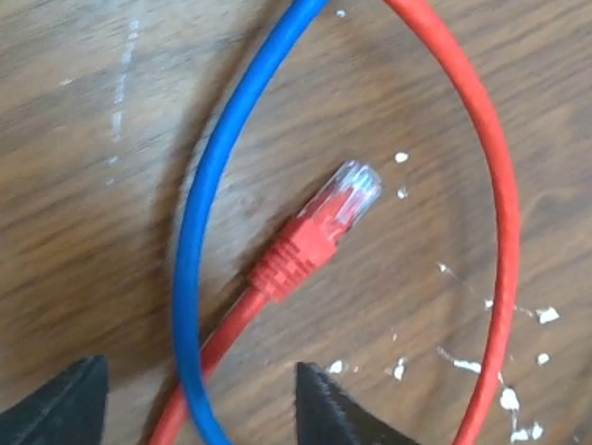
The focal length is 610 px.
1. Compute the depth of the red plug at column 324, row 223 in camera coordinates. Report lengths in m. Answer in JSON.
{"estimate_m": 0.165}
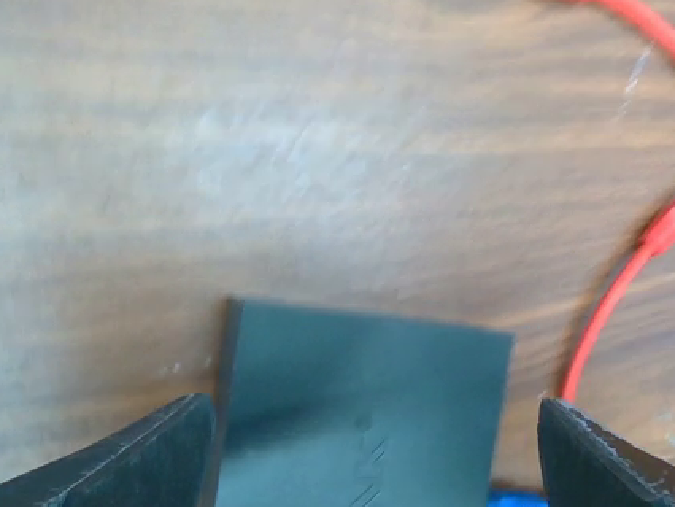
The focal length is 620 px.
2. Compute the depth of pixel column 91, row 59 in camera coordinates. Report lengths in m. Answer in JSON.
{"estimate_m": 0.199}
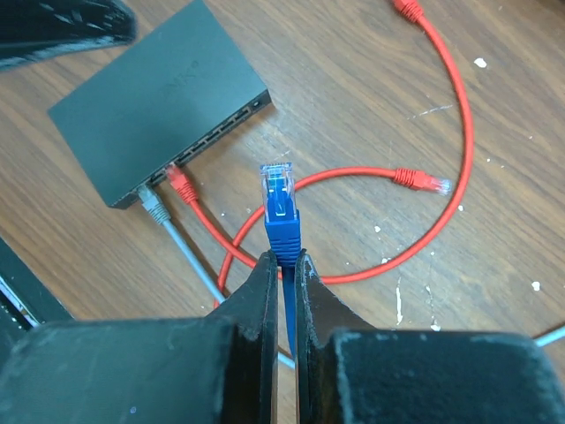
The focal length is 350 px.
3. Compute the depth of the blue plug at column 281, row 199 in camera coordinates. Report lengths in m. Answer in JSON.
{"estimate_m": 0.125}
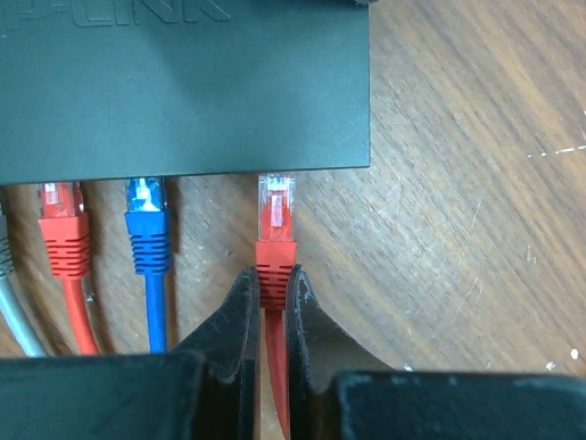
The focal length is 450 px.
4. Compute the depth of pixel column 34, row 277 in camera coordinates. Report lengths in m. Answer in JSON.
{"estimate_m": 0.163}
